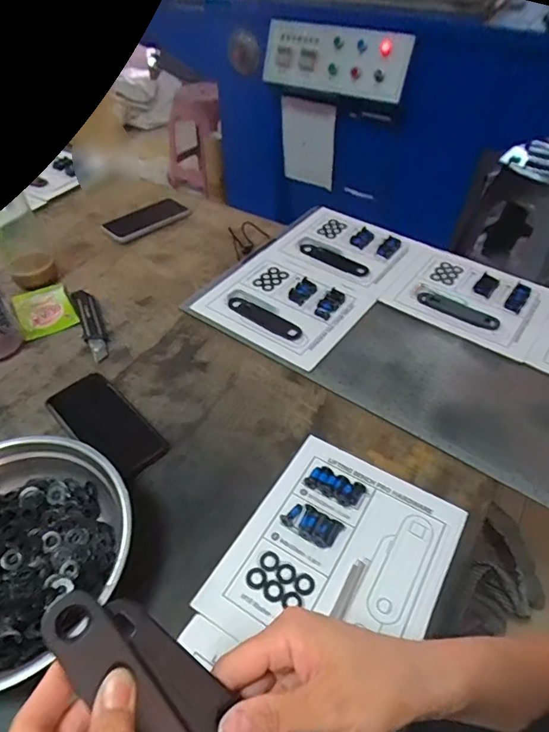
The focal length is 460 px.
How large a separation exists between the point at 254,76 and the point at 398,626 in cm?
168.3

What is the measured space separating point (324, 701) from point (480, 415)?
0.436 m

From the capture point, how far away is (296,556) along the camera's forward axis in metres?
0.458

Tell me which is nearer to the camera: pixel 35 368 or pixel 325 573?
pixel 325 573

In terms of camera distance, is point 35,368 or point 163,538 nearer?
point 163,538

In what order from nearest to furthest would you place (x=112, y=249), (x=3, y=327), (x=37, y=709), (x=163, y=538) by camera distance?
(x=37, y=709) → (x=163, y=538) → (x=3, y=327) → (x=112, y=249)

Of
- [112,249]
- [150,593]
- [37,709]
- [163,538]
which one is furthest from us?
[112,249]

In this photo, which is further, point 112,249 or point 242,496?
point 112,249

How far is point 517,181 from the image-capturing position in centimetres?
180.6

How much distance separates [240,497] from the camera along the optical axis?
1.680ft

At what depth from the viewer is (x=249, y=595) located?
0.433m

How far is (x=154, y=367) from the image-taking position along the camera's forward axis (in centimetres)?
64.4

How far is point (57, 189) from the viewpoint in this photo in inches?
39.25

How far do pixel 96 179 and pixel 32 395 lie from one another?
71.6cm

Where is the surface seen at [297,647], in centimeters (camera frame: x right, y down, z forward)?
(1.3, 15.6, 25.7)

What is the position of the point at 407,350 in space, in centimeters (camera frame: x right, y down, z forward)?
(19.0, -2.3, 66.1)

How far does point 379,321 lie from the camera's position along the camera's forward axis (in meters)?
0.703

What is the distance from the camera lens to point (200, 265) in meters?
0.811

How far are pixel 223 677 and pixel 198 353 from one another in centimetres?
45.7

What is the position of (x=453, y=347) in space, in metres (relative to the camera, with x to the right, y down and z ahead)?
(0.257, -0.026, 0.666)

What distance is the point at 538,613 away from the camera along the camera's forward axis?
1.080 metres

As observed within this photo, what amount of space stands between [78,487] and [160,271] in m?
0.430

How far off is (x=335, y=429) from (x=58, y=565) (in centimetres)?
33.1
